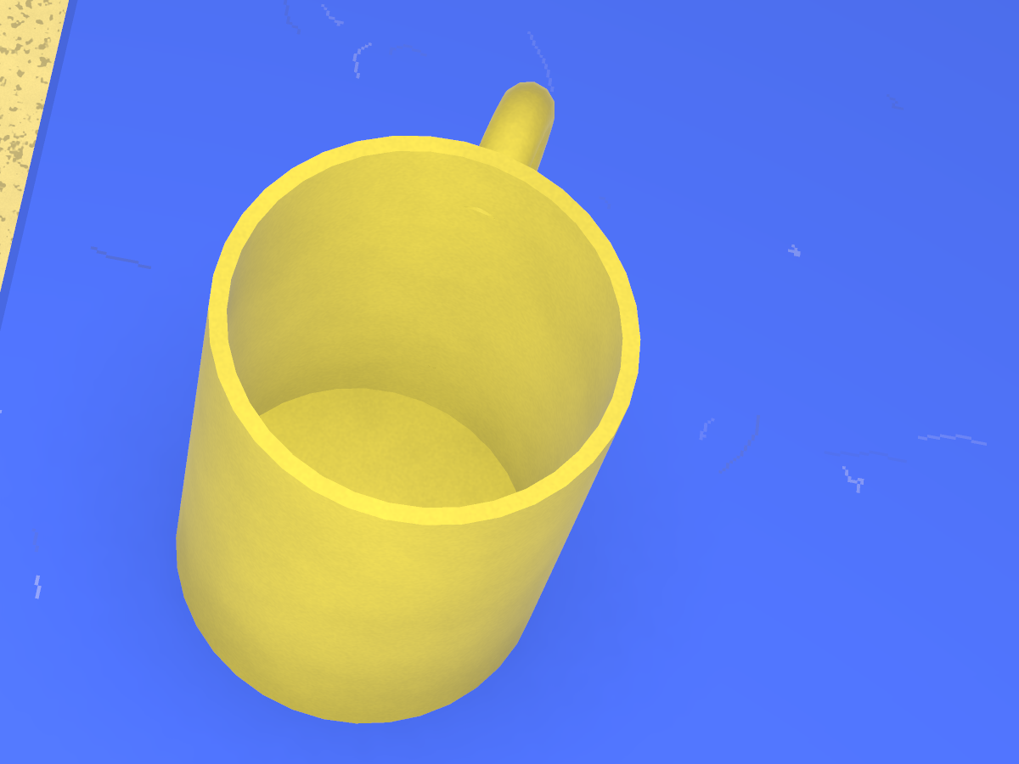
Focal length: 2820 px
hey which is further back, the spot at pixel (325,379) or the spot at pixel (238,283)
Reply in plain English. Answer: Probably the spot at pixel (325,379).
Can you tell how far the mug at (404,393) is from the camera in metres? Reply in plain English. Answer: I'd estimate 0.560m.
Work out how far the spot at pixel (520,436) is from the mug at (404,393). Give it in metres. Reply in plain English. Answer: It comes to 0.030m.
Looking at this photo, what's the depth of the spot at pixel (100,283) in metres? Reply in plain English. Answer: Estimated at 0.565m.
